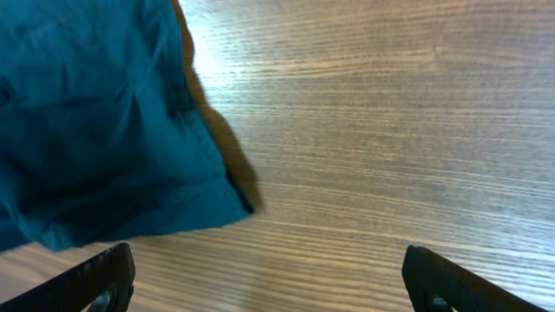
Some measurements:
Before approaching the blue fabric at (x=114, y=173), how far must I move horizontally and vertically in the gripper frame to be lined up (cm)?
Left: 16.1 centimetres, then down: 6.2 centimetres
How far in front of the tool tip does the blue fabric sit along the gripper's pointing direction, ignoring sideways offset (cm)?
17.4 centimetres
